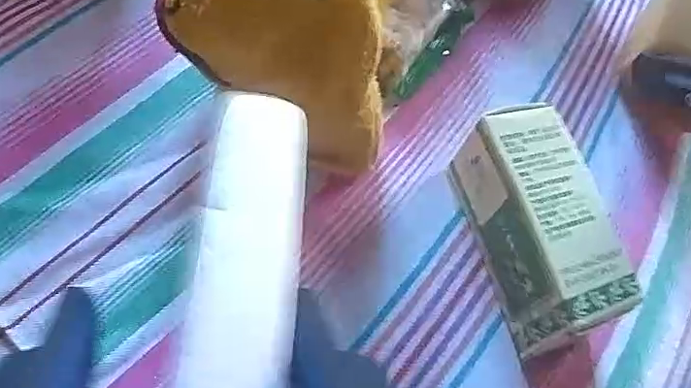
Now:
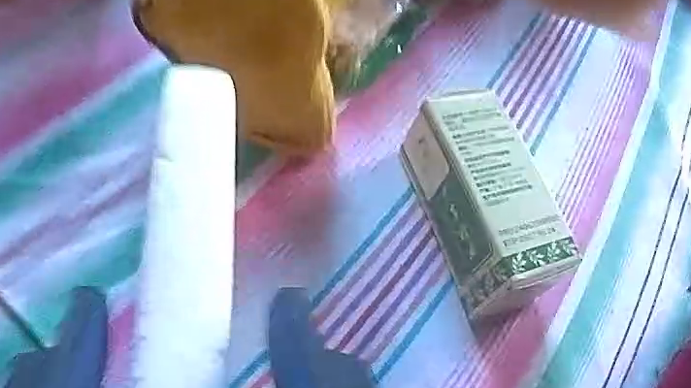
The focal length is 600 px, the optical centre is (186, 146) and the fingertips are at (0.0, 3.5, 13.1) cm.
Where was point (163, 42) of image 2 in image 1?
[192, 49]
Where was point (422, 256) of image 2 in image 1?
[472, 289]
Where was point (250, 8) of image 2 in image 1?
[295, 13]
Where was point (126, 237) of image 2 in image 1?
[147, 272]
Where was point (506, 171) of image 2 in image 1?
[568, 200]
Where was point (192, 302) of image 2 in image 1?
[237, 379]
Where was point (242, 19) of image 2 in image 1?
[284, 26]
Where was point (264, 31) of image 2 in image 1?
[309, 40]
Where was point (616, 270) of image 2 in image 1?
[667, 300]
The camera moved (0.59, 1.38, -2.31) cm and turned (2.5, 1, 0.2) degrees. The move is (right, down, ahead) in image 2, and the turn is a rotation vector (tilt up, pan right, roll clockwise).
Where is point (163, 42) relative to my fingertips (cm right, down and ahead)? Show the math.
In image 1: (192, 49)
Lens distortion: small
Without the rotation = (192, 49) rotated by (-2.5, -1, -0.2) degrees = (181, 76)
Shift in y = 76 - 42 = 34 px
Pixels from centre = 76 - 146 = -70 px
Depth = (focal length * move down - pixels from centre * move ahead) / shift = (600 * 1.38 - (-70) * (-2.31)) / 34 = (828 - 161.7) / 34 = 666.3 / 34 = 19.6 cm
Right of the camera = (x - centre x) * depth / focal length = (163 - 186) * 19.6 / 600 = -0.8 cm
Down from the camera = (y - centre y) * depth / focal length = (42 - 146) * 19.6 / 600 = -3.4 cm
From the fingertips = (right, down, depth) - fingertips = (-0.8, -3.4, 19.6) - (0.0, 3.5, 13.1) = (-0.8, -6.9, 6.5) cm
Would the fingertips close on that exact spot? no
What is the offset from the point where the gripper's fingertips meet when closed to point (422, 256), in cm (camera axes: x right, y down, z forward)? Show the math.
In image 1: (472, 289)
Lens distortion: too large to triangulate
Estimated depth ≈ 19.0 cm
Right of the camera ≈ 8.0 cm
Down from the camera ≈ 3.7 cm
From the fingertips = (right, down, depth) - fingertips = (8.0, 3.7, 19.0) - (0.0, 3.5, 13.1) = (8.0, 0.2, 5.9) cm
Would the fingertips close on that exact spot? no
